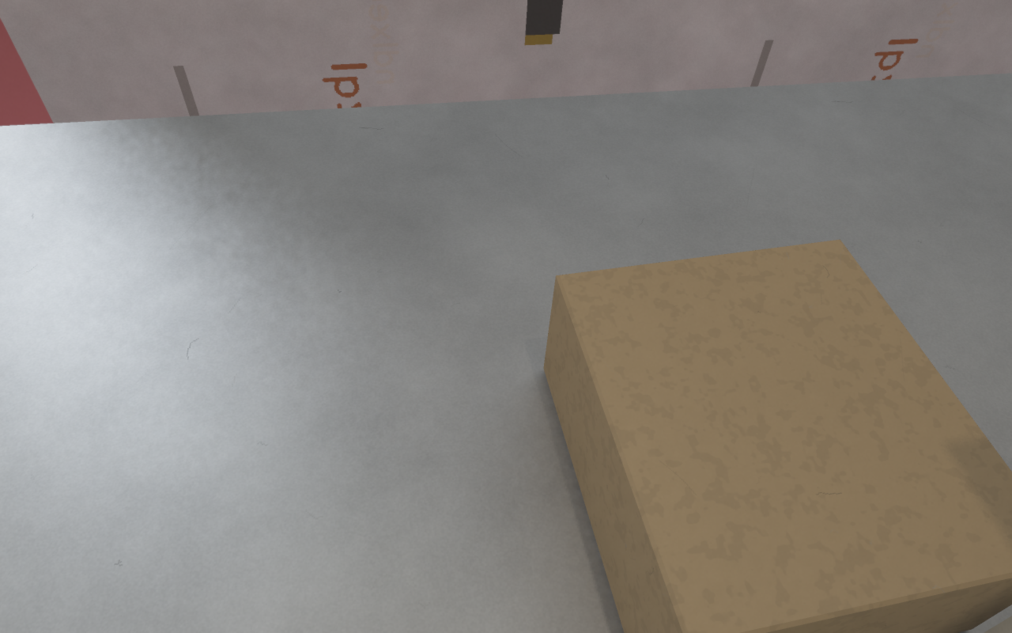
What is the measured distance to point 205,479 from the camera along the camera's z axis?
19.7 centimetres

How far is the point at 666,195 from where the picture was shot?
285mm

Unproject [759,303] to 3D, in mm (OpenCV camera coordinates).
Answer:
(66, -3, 189)

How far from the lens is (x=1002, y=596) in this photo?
0.156 meters

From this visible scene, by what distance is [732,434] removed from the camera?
16.3 centimetres

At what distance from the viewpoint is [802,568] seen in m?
0.143

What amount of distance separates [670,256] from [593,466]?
10.6 centimetres

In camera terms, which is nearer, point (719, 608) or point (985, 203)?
point (719, 608)

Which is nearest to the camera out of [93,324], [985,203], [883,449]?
[883,449]

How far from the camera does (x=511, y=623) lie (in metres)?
0.175

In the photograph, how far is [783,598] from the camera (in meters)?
0.139

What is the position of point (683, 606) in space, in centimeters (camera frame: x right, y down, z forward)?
(3.4, 5.5, 13.7)

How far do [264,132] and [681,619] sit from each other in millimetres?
251

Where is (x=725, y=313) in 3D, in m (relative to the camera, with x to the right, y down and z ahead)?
(0.057, -0.001, 0.186)

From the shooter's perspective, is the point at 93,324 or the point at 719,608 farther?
the point at 93,324

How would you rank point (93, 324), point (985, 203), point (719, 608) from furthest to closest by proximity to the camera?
1. point (985, 203)
2. point (93, 324)
3. point (719, 608)

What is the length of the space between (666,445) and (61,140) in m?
0.271

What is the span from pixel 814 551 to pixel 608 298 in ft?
0.249

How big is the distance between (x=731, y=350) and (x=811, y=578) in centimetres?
5.7

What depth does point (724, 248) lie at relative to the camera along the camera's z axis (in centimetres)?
26.6

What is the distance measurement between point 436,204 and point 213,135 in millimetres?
102

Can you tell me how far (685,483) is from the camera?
154 mm
